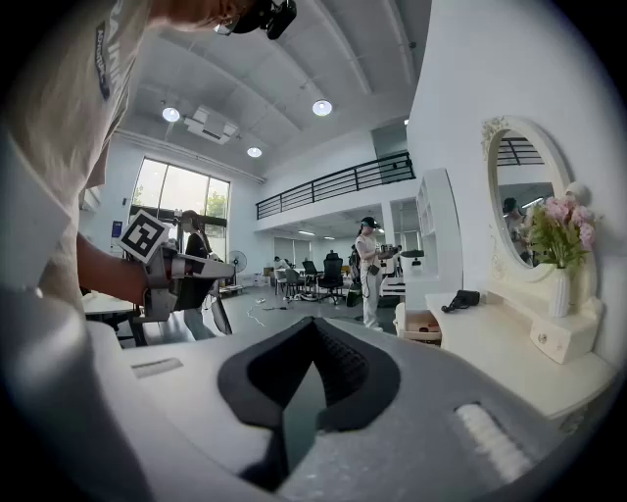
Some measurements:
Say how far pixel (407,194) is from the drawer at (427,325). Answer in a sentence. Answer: Measured point to point, pixel (407,194) and the drawer at (427,325) are 10.7 feet apart.
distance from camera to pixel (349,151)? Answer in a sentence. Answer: The estimated depth of pixel (349,151) from the camera is 13.3 feet.
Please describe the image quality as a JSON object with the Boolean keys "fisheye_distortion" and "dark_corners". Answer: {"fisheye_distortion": true, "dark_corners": true}
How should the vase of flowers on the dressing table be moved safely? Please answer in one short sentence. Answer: Grip the vase gently around its body and keep it upright.
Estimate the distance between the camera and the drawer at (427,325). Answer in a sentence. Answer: The camera is separated from the drawer at (427,325) by 2.3 feet.
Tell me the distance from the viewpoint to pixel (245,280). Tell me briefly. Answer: The distance from the camera to pixel (245,280) is 17.9 feet.
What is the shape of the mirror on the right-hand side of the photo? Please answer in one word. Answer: Oval
